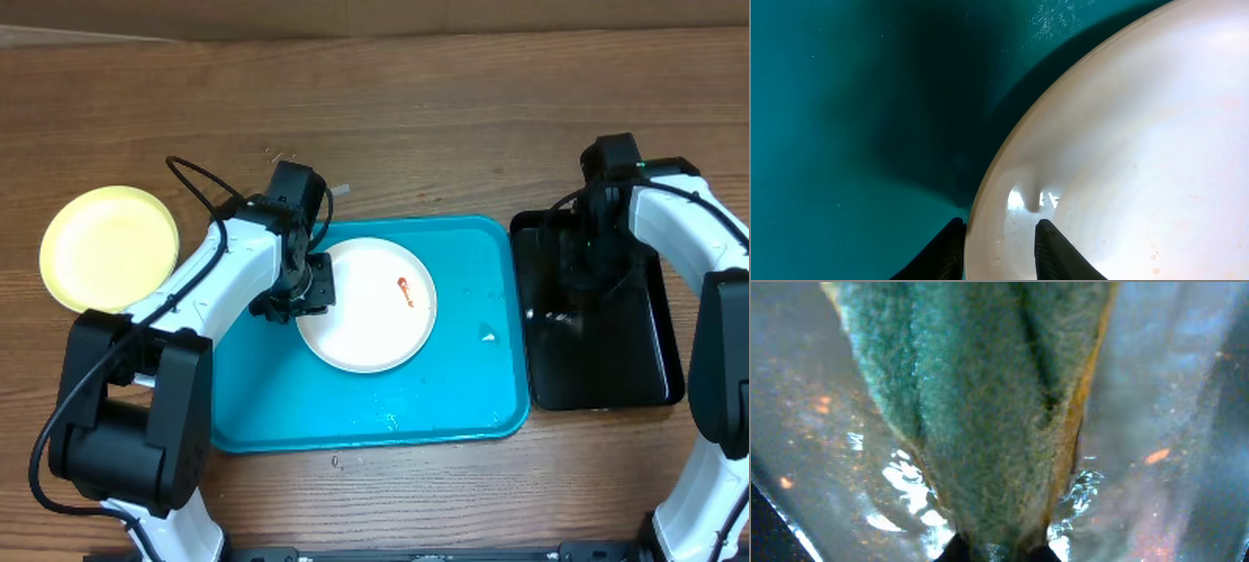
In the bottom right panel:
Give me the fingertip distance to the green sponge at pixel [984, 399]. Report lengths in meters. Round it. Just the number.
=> 0.05
